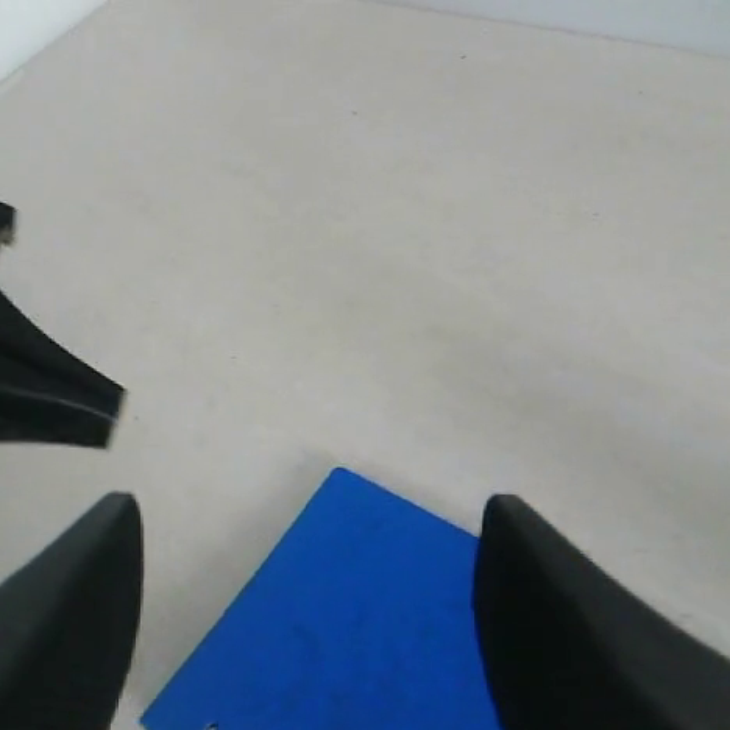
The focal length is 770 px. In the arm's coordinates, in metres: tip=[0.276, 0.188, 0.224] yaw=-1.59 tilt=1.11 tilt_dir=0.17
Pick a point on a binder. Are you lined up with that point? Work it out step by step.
Binder: at (348, 626)
Spot straight below the gripper: below the picture
Gap right in the picture ~ -0.066 m
Gap up in the picture ~ 0.080 m
Picture right, in the arm's axes = (cos(yaw), sin(yaw)) = (cos(-1.59), sin(-1.59)) = (-0.019, -1.000)
Picture up, in the arm's axes = (-sin(yaw), cos(yaw)) = (1.000, -0.019)
Move = gap right * picture right + gap up * picture up = -0.066 * (-0.019, -1.000) + 0.080 * (1.000, -0.019) = (0.081, 0.064) m
Target = tip + move = (0.276, 0.188) + (0.081, 0.064) = (0.357, 0.252) m
Distance to move = sqrt(0.081**2 + 0.064**2) = 0.103 m
Lined up (within 0.02 m)? 0.103 >= 0.02, so no
